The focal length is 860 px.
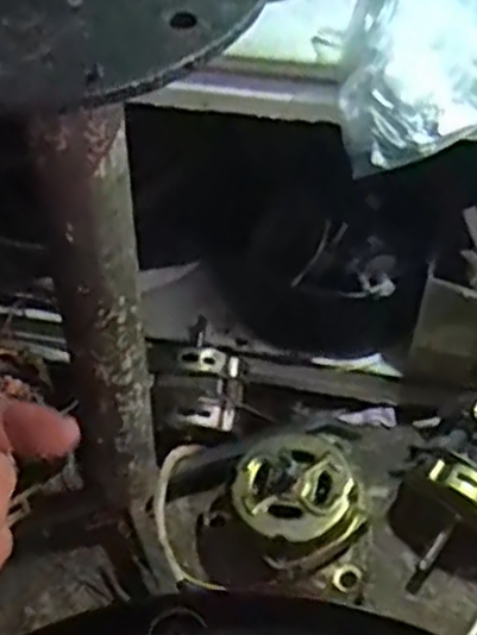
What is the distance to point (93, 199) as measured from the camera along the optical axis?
51.5 centimetres

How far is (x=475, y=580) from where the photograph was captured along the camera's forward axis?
0.82 metres

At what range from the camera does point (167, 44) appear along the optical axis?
39.8cm

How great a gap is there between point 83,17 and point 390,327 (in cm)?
55.2

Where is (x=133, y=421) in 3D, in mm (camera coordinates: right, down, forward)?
(-87, 87, 707)

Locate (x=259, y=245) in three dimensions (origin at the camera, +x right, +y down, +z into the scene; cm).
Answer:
(2.0, -7.0, 87.5)

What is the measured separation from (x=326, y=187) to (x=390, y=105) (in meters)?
0.26

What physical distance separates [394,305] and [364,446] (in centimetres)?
15.6

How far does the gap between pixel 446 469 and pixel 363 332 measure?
0.18 m

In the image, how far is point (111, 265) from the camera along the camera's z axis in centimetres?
55.8

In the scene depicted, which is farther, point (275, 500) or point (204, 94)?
point (275, 500)

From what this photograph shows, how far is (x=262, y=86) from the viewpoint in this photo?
65.4cm

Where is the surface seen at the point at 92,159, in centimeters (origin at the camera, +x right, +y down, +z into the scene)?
(-8.3, -8.9, 49.4)

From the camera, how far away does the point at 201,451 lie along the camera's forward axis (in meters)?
0.85

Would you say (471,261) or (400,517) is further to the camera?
(400,517)

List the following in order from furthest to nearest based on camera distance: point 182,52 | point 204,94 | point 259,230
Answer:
point 259,230 → point 204,94 → point 182,52

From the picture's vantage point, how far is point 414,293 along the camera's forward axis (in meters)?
0.85

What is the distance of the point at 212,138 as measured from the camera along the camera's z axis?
0.79 metres

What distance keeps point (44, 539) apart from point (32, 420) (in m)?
0.60

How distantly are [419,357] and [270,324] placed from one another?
0.17m

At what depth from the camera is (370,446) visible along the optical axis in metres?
0.91

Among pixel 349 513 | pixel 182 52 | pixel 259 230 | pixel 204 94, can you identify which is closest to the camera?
pixel 182 52
